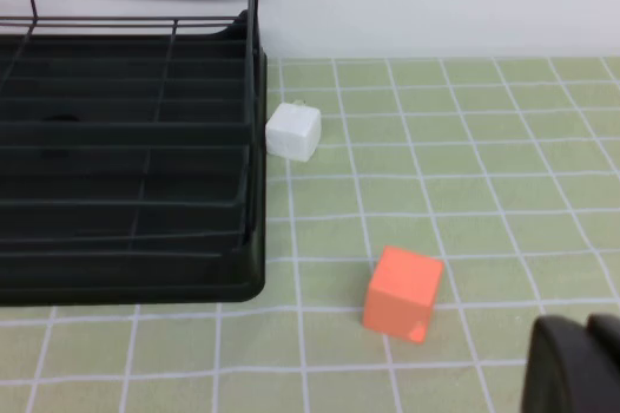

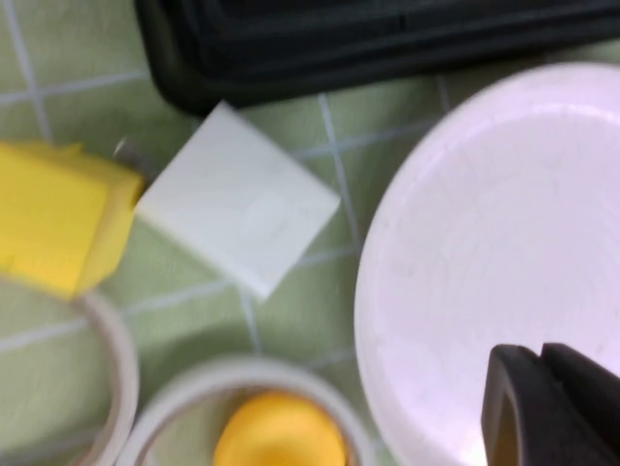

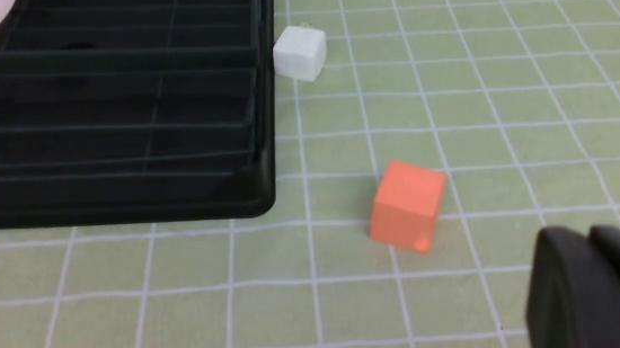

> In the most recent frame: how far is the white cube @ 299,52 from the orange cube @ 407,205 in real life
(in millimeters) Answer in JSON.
{"estimate_mm": 165}
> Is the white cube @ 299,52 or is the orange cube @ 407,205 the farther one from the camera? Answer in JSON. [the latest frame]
{"estimate": "white cube"}
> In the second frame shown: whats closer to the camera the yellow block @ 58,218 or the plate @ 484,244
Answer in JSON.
{"estimate": "yellow block"}
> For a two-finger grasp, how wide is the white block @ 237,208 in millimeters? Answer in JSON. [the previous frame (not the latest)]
{"estimate_mm": 59}
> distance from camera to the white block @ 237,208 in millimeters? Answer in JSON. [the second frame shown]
{"estimate_mm": 217}
